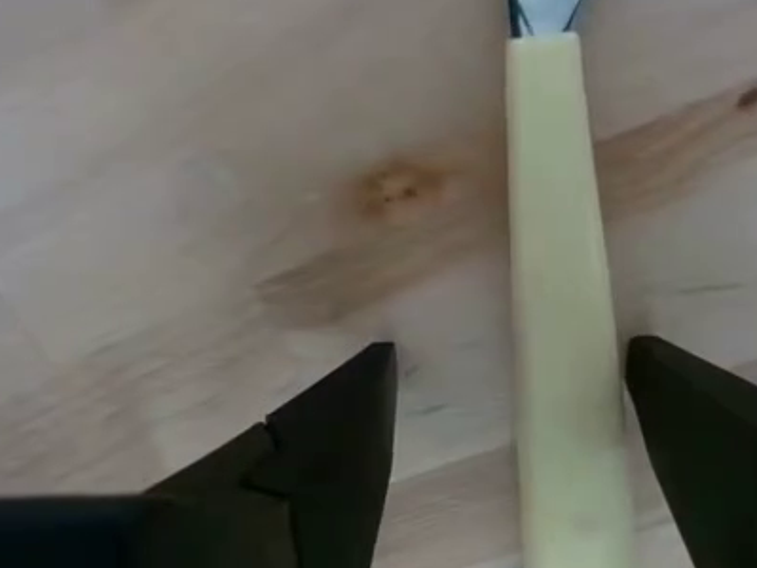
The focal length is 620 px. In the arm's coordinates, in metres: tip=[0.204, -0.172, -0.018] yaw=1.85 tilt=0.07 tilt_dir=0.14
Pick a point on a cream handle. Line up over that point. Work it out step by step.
Cream handle: at (577, 534)
Where the gripper would land: (511, 360)
Error right in the image ~ 0.011 m
Error up in the image ~ -0.024 m
Image right, in the arm's axes = (cos(yaw), sin(yaw)) = (cos(1.85), sin(1.85)) = (-0.276, 0.961)
Image up, in the arm's axes = (-sin(yaw), cos(yaw)) = (-0.961, -0.276)
Move = error right * image right + error up * image up = 0.011 * (-0.276, 0.961) + (-0.024) * (-0.961, -0.276) = (0.020, 0.017) m
Target = tip + move = (0.204, -0.172) + (0.020, 0.017) = (0.224, -0.155) m
Length of the move = sqrt(0.020**2 + 0.017**2) = 0.026 m
Already lined up (within 0.02 m)? 0.026 >= 0.02, so no
